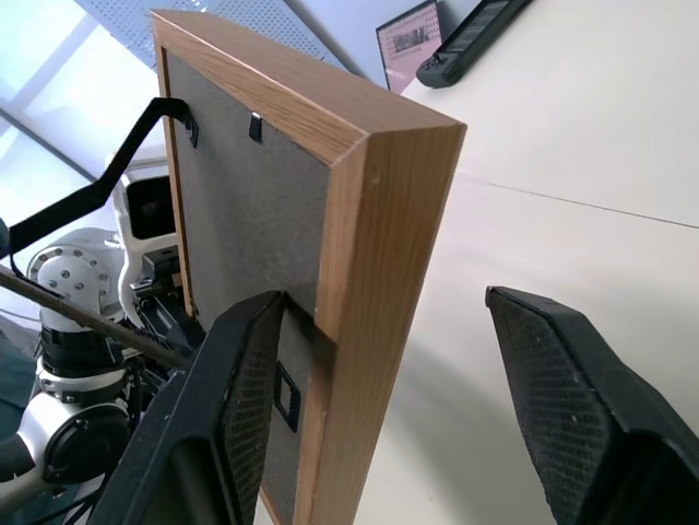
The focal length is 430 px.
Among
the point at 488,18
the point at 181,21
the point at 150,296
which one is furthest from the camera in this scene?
the point at 488,18

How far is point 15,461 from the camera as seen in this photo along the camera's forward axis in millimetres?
318

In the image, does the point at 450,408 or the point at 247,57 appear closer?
the point at 247,57

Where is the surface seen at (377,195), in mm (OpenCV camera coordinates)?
(5, -12, 73)

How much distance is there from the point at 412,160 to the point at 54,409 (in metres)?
0.372

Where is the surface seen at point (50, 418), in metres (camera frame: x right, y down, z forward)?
(-0.231, 0.119, 0.323)

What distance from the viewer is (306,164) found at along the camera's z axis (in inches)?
3.22

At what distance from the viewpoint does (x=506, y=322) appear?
0.304ft

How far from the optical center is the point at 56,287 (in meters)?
0.296

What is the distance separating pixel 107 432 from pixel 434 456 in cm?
25.8

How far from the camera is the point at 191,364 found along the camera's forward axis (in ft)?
0.225

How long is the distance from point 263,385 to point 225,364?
0.63 inches

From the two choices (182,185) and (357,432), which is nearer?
(357,432)

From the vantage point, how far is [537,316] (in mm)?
78

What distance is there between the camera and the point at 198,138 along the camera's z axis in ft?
0.462

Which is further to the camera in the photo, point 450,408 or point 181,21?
point 450,408

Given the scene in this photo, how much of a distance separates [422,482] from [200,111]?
9.75 inches

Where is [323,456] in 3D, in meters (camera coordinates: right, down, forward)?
(-0.007, 0.049, 0.108)

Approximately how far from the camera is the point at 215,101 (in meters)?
0.119

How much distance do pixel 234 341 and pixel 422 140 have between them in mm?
47

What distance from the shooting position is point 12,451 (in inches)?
12.59

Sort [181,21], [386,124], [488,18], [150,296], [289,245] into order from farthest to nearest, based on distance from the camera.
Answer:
[488,18] > [150,296] > [181,21] > [289,245] > [386,124]

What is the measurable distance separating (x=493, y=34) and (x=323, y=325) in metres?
0.654
